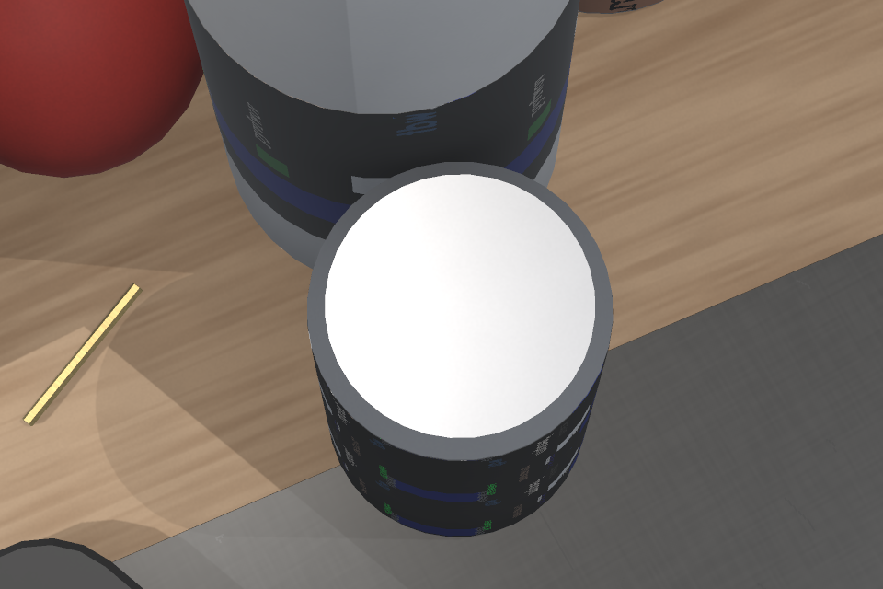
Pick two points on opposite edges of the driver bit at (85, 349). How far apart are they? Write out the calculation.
Actual size ≈ 4.5 cm
Opposite edges: (26, 423), (137, 286)
Apparent size = √((137 − 26)² + (423 − 286)²) = 176 px
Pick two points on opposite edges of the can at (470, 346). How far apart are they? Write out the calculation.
Actual size ≈ 6.5 cm
Opposite edges: (318, 377), (613, 318)
Apparent size = √((613 − 318)² + (377 − 318)²) = 301 px
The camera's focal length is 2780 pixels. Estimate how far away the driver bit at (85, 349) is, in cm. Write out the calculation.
Depth = focal length × actual size / apparent size = 2780 × 4.5 / 176 = 71.1 cm
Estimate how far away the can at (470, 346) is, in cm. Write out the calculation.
Depth = focal length × actual size / apparent size = 2780 × 6.5 / 301 = 60.0 cm
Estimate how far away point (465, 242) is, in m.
0.598
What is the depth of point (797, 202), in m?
0.726
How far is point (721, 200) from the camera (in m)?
0.726
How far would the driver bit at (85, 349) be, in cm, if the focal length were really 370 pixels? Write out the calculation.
Depth = focal length × actual size / apparent size = 370 × 4.5 / 176 = 9.5 cm
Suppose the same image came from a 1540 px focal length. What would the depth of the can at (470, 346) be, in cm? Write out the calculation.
Depth = focal length × actual size / apparent size = 1540 × 6.5 / 301 = 33.3 cm
